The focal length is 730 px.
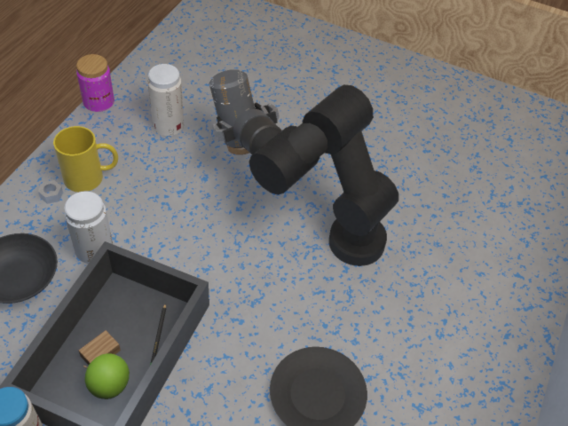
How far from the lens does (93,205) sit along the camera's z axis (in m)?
1.25

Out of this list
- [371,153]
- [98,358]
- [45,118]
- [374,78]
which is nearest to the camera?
[98,358]

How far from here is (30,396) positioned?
1091mm

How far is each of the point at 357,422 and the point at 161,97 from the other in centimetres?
72.4

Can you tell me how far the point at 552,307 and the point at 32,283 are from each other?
36.72 inches

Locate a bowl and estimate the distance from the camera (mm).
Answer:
(25, 266), 1315 mm

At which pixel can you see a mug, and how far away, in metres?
(84, 163), 1.377 metres

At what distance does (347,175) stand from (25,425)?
62.7 centimetres

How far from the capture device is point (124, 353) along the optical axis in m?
1.22

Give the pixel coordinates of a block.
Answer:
[99,347]

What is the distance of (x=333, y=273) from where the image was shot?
1.35m

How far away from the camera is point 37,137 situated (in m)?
2.45

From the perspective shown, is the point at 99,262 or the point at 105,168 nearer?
the point at 99,262

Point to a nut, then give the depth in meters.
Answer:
(48, 188), 1.424 meters

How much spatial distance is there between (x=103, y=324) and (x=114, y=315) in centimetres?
2.5

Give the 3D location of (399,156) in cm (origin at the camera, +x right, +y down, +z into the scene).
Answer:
(24.4, -11.9, 154.4)

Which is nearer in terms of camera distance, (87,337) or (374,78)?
(87,337)

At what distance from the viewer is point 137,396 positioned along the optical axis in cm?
110.0

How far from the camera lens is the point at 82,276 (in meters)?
1.23

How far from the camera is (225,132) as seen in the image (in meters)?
1.33

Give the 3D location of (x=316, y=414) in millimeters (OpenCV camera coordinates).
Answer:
(52, 323, 1173)
